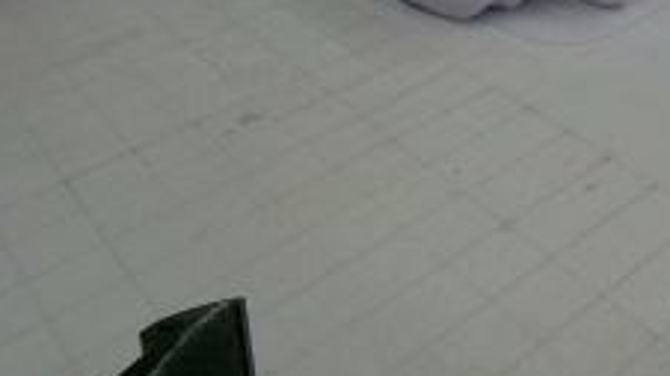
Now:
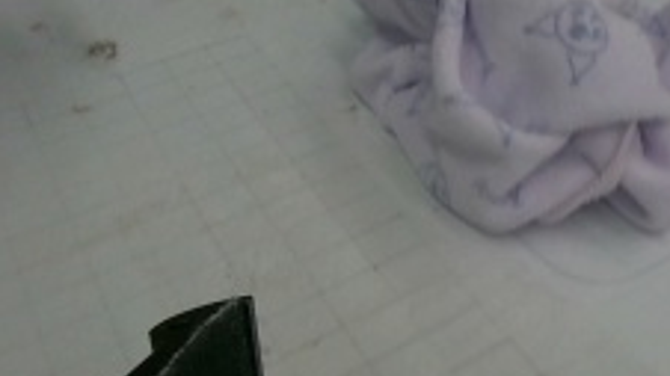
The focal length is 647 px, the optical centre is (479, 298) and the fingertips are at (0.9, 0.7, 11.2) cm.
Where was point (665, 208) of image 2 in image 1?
out of view
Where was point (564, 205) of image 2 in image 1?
out of view
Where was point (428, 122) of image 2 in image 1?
out of view
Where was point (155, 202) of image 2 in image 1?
[129, 30]
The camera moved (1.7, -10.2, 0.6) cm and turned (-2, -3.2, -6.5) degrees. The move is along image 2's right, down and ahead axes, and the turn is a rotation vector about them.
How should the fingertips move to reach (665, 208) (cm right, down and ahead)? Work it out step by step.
Same point in image 1: out of view, so can't triangulate
Depth ≈ 25.6 cm
Right of the camera = (x - centre x) * depth / focal length = (665 - 479) * 25.6 / 647 = 7.4 cm
Down from the camera = (y - centre y) * depth / focal length = (208 - 298) * 25.6 / 647 = -3.6 cm
Offset = (right, down, depth) - fingertips = (7.4, -3.6, 25.6) - (0.9, 0.7, 11.2) = (6.5, -4.3, 14.4) cm
Between the fingers? no
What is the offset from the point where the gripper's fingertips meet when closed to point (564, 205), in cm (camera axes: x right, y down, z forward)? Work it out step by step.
Same point in image 1: out of view, so can't triangulate
Depth ≈ 25.3 cm
Right of the camera = (x - centre x) * depth / focal length = (564 - 479) * 25.3 / 647 = 3.3 cm
Down from the camera = (y - centre y) * depth / focal length = (205 - 298) * 25.3 / 647 = -3.6 cm
Offset = (right, down, depth) - fingertips = (3.3, -3.6, 25.3) - (0.9, 0.7, 11.2) = (2.4, -4.3, 14.1) cm
Between the fingers? no
